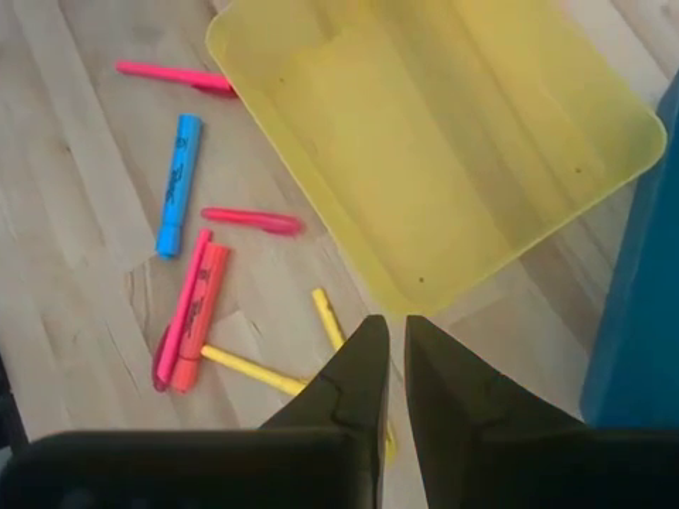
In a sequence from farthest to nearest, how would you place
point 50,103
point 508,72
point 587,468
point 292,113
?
1. point 50,103
2. point 292,113
3. point 508,72
4. point 587,468

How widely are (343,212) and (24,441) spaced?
1.172 ft

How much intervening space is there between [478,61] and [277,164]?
0.17 meters

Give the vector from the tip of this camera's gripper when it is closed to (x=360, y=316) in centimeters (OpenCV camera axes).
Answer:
(0.2, 2.7, 23.5)

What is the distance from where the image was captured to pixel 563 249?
309mm

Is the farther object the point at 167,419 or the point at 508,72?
the point at 167,419

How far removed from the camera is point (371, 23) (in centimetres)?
36.1

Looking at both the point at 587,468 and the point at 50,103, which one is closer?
the point at 587,468

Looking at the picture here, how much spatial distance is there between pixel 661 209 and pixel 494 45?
0.16 meters

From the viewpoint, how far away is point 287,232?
0.36 metres

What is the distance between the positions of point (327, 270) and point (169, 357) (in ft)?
0.48

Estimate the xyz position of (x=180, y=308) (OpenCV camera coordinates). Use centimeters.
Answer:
(-12.8, 4.4, 37.1)

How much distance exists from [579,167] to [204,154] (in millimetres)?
294

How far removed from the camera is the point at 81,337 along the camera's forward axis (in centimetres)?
41.1

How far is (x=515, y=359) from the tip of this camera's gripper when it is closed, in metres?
0.24

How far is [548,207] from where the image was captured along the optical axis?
0.31 metres

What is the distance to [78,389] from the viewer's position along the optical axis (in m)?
0.41

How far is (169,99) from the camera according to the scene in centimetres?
40.8

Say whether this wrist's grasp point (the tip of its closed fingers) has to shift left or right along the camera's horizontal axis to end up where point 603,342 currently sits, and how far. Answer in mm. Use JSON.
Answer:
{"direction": "right", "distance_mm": 149}

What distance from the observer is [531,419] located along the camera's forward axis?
0.195 feet

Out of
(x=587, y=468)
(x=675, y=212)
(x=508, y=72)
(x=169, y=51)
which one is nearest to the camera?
(x=587, y=468)

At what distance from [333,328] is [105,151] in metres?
0.27

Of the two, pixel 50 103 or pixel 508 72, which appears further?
pixel 50 103

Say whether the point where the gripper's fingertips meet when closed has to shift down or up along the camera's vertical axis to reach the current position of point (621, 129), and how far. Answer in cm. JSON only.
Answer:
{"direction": "up", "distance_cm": 9.5}

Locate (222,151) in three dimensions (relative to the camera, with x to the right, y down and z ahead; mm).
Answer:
(-98, -86, 388)

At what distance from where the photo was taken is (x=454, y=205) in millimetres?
331

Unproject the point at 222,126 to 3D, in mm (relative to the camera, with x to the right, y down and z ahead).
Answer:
(-98, -108, 390)
